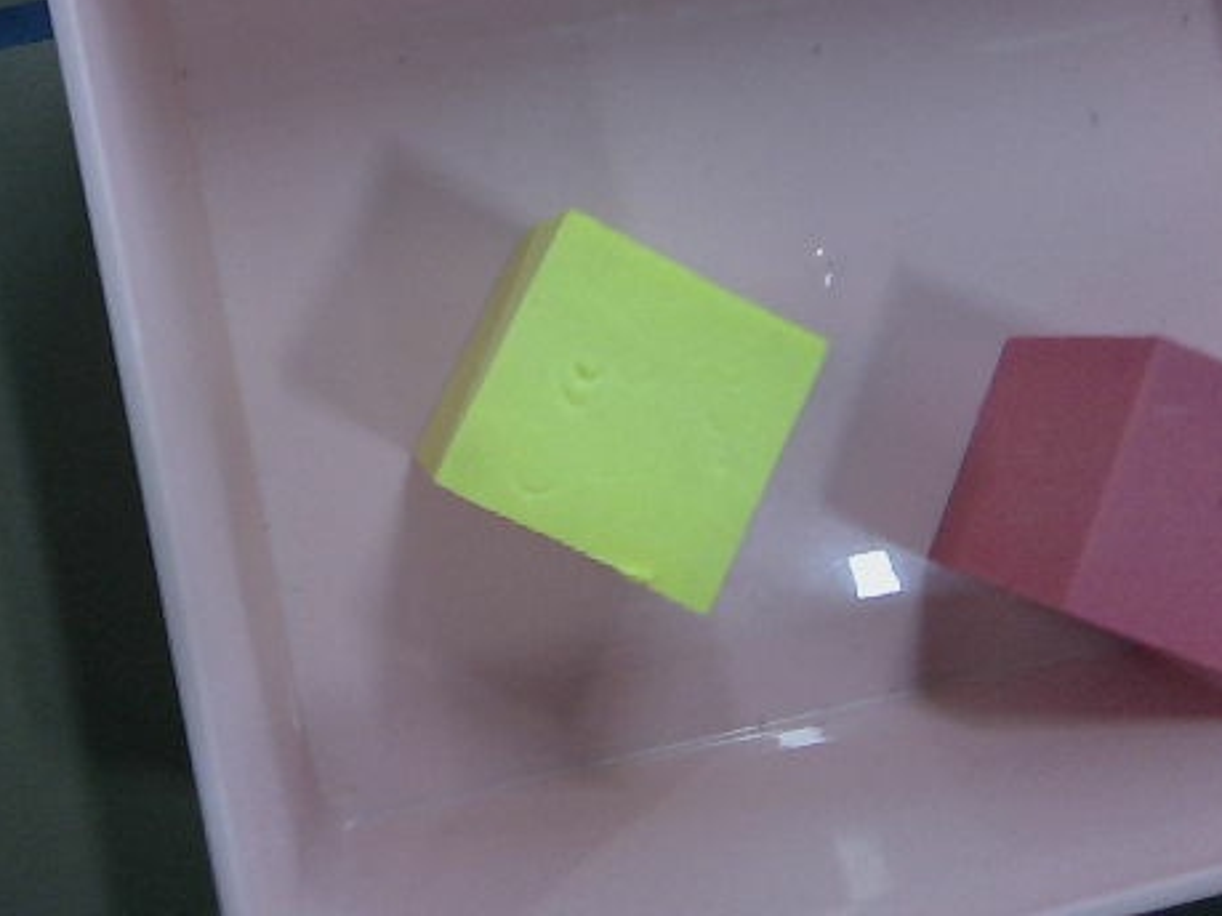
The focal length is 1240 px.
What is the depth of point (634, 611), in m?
0.309
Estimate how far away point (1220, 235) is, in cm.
33.1
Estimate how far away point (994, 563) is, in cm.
28.8
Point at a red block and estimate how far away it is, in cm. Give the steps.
Location: (1124, 483)
Endpoints: (1109, 627), (1210, 358)
Span in pixels = √((1210 − 1109)² + (627 − 358)²) = 287 px
Actual span ≈ 6.1 cm
Distance = focal length × actual span ÷ span in pixels = 1240 × 6.1 ÷ 287 = 26.4 cm
